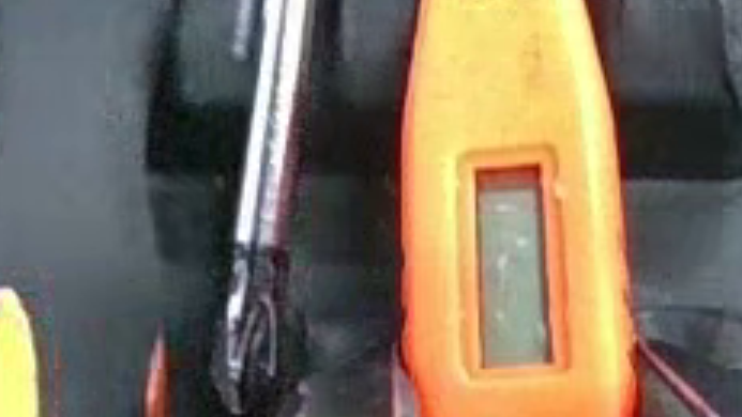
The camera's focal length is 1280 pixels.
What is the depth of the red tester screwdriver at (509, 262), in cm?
8.8
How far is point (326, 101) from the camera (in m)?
0.113
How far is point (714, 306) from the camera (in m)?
0.114
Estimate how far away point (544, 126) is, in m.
0.092
